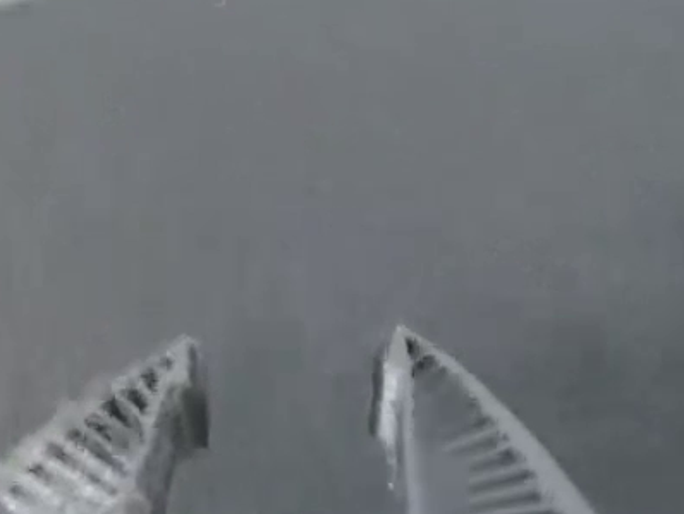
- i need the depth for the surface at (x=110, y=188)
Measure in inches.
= 10.9
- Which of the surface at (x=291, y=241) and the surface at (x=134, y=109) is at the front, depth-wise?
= surface at (x=291, y=241)
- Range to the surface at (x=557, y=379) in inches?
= 8.7
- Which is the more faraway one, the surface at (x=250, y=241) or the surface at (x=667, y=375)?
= surface at (x=250, y=241)
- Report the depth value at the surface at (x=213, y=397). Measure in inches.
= 8.9
